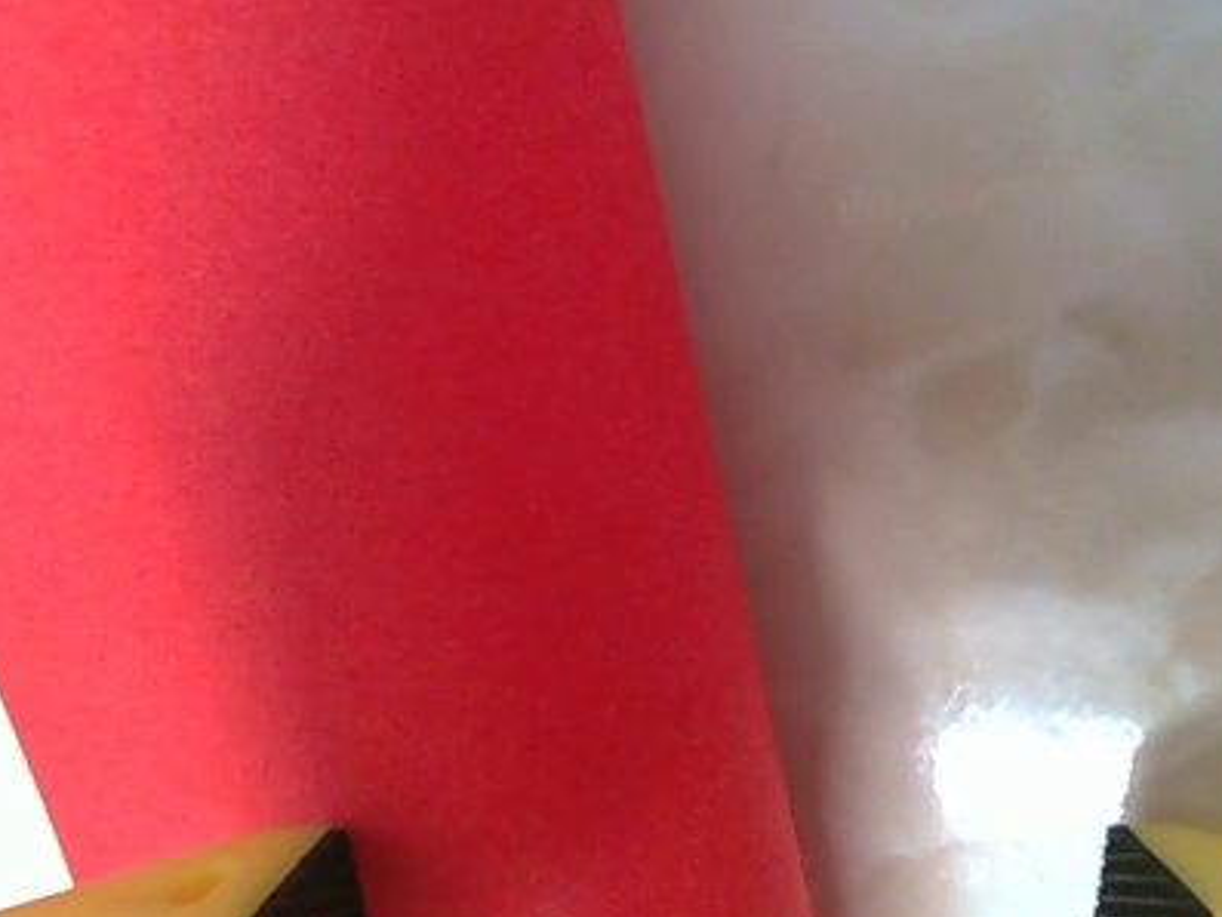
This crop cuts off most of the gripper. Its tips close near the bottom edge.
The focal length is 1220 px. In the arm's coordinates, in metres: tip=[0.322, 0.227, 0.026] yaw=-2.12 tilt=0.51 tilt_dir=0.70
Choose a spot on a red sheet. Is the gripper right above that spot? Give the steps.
Red sheet: at (180, 32)
Going straight down, the gripper lands at: (783, 821)
Offset right in the image: about -0.043 m
Offset up in the image: about 0.063 m
Image right, in the arm's axes = (cos(yaw), sin(yaw)) = (cos(-2.12), sin(-2.12)) = (-0.522, -0.853)
Image up, in the arm's axes = (-sin(yaw), cos(yaw)) = (0.853, -0.522)
Move = offset right * image right + offset up * image up = -0.043 * (-0.522, -0.853) + 0.063 * (0.853, -0.522) = (0.076, 0.004) m
New position = tip + move = (0.322, 0.227) + (0.076, 0.004) = (0.398, 0.231) m
Length of the move = sqrt(0.076^2 + 0.004^2) = 0.076 m
Lined up (within 0.02 m)? 0.076 >= 0.02, so no
